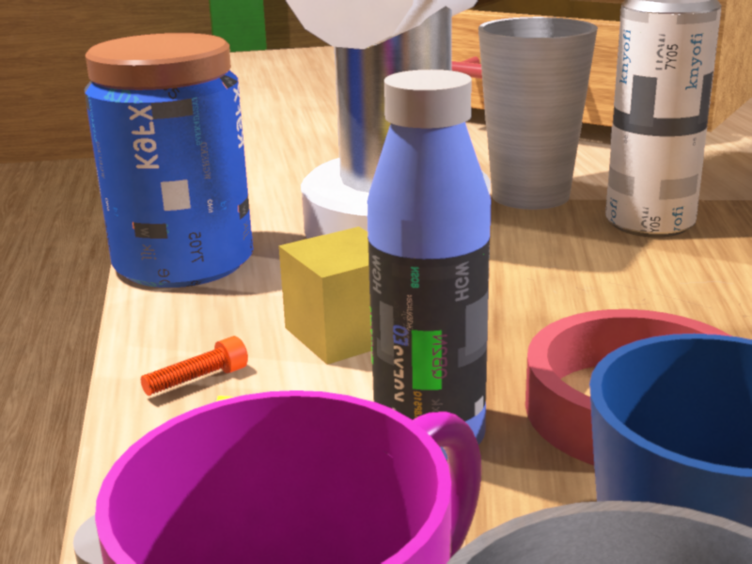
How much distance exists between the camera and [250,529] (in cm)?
28.1

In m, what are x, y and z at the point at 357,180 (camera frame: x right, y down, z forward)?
(-0.010, -0.058, 0.552)

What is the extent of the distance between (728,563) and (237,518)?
0.467 ft

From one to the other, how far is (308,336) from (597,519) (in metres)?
0.281

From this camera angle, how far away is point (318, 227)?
55.5cm

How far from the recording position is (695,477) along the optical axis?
0.725ft

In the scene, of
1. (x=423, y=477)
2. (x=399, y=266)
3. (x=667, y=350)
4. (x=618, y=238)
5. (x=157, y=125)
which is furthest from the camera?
(x=618, y=238)

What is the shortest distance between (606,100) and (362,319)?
0.366 metres

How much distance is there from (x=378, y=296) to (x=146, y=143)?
0.194 meters

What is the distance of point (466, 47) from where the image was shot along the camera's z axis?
77.8 centimetres

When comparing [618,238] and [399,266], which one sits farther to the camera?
[618,238]

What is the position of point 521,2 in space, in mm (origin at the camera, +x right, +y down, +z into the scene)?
(140, -270, 936)

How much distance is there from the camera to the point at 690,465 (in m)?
0.220

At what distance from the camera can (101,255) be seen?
2505 mm

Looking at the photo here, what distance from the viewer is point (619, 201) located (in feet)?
1.871

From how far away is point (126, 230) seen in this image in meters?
0.517

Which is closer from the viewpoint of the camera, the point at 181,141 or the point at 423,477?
the point at 423,477
